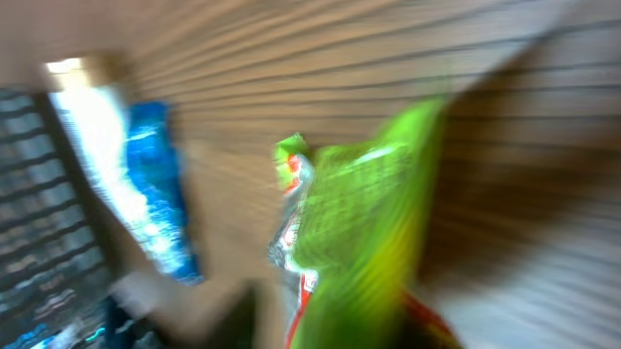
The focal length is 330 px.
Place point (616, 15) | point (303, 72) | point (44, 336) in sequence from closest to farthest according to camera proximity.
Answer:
point (616, 15) → point (303, 72) → point (44, 336)

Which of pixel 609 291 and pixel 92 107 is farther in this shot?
pixel 92 107

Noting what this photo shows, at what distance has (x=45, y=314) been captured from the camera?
1.575ft

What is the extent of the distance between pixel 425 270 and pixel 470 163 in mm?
61

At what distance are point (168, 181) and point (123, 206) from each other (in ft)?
0.364

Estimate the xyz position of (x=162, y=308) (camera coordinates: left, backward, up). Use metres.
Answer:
(0.239, -0.523, -0.215)

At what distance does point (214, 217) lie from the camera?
28.9 centimetres

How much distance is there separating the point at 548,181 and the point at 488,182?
0.019m

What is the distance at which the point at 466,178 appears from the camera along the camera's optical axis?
0.130 meters

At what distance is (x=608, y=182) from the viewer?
0.330ft

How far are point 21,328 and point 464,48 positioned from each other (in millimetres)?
635

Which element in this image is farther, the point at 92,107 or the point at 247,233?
the point at 92,107

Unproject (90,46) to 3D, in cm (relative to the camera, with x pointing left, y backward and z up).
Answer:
(23.0, -34.1, 13.4)

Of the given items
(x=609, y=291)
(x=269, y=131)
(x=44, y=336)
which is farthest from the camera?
(x=44, y=336)

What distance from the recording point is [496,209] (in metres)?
0.126

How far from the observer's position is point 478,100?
0.384 feet

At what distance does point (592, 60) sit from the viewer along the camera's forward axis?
0.093m

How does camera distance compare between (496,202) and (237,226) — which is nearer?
(496,202)

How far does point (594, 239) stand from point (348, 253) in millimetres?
89

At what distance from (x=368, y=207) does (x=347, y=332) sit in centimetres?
3.4

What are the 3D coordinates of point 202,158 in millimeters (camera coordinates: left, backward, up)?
(88, -266, 13)

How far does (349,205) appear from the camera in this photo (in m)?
0.095

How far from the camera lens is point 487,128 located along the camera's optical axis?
11.8 cm
